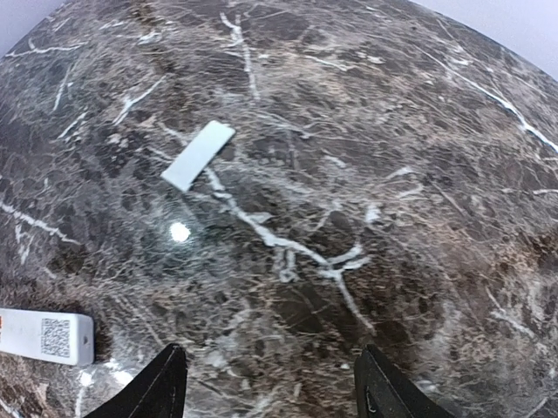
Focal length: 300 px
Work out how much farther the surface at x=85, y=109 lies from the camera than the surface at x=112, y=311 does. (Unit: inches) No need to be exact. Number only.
3

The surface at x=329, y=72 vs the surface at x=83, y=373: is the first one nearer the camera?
no

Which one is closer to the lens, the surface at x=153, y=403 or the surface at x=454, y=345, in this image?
surface at x=153, y=403

